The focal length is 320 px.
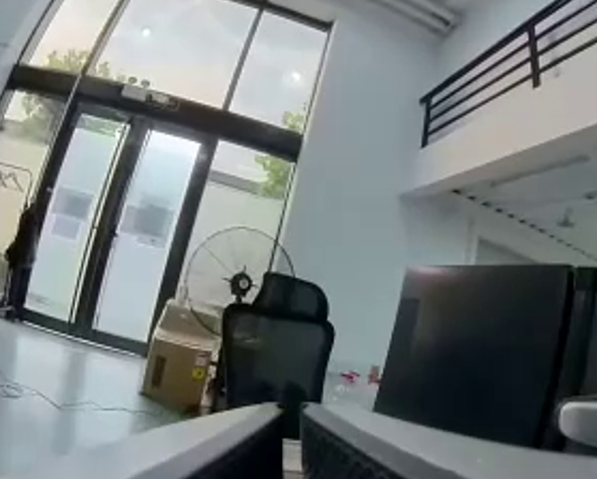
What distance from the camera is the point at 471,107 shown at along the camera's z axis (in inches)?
110.89

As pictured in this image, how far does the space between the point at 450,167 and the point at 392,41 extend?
6.708 ft

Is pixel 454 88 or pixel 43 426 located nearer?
pixel 43 426

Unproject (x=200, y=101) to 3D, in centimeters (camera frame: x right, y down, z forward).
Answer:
(-106.7, -151.7, 329.8)

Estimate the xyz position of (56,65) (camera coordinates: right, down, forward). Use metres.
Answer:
(-2.742, -2.020, 2.912)

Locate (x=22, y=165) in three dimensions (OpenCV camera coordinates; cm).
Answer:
(-292.1, -80.5, 275.8)

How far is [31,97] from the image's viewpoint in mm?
2812

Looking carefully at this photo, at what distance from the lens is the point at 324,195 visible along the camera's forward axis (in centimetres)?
322.3

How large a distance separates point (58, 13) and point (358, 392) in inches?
210.14

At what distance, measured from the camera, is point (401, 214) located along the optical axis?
3376mm

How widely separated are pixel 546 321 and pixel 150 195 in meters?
3.36

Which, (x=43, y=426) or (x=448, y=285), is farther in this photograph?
(x=43, y=426)

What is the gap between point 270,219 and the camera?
338.2cm

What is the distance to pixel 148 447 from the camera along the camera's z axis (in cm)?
7.2

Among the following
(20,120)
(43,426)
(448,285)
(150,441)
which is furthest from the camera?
(20,120)

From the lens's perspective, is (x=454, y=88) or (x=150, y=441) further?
(x=454, y=88)

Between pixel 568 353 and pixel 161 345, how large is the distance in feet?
8.10

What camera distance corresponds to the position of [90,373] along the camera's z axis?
2.21 metres

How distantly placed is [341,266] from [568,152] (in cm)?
214.1

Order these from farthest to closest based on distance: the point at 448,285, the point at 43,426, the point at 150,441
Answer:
the point at 43,426
the point at 448,285
the point at 150,441

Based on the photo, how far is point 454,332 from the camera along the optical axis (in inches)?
19.14

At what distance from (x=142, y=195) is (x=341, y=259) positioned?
212.3 cm

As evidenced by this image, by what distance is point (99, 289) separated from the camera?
2897mm
